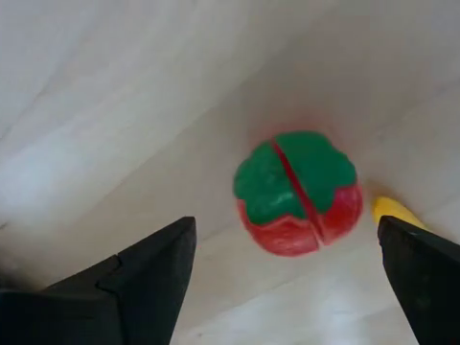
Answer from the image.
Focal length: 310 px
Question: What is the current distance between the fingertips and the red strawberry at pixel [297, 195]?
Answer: Roughly 0.014 meters.

